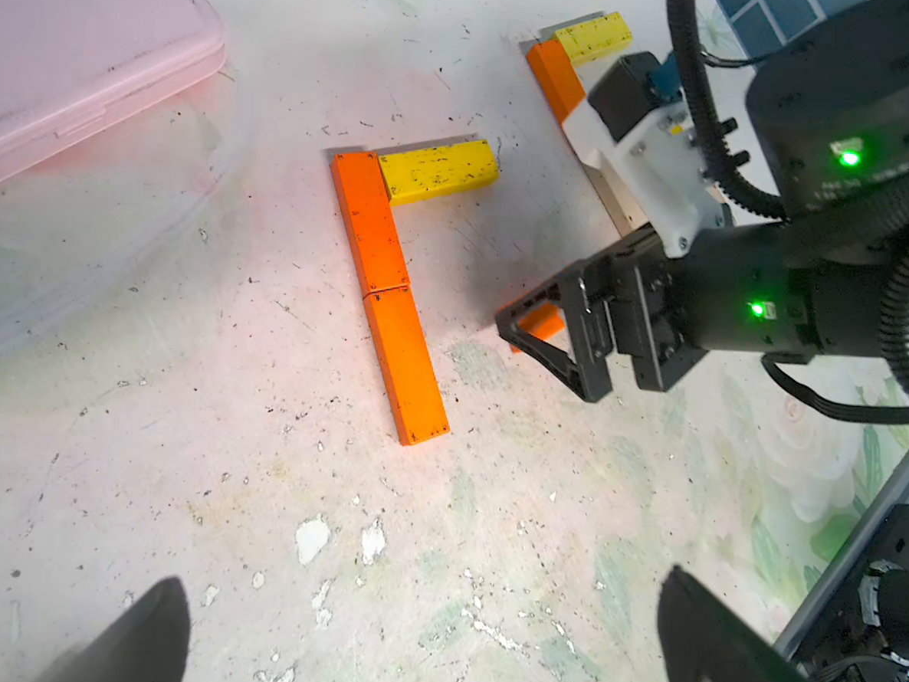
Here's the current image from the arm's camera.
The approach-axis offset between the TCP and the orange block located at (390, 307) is 21.8cm.
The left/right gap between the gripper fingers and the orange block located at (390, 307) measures 2.0cm left.
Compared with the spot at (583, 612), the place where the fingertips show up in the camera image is higher.
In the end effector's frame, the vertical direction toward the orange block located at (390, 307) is down.
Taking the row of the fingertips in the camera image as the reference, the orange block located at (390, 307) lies above it.
